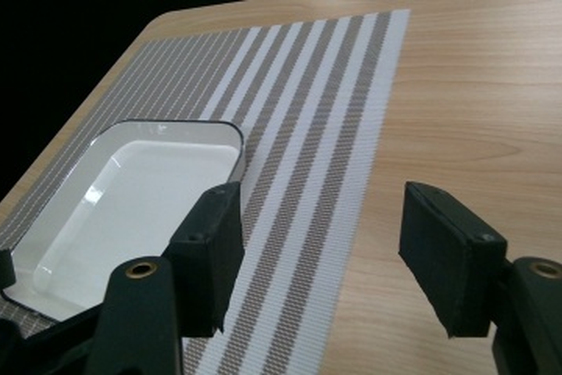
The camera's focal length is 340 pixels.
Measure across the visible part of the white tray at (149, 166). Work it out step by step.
Physical size: about 17.7 cm
Edge pixels: (17, 302), (204, 122)
Size in the image = sqrt((204 - 17)^2 + (302 - 122)^2) = 260 px
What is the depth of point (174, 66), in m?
0.342
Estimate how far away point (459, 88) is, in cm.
21.2
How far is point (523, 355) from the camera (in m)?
0.062
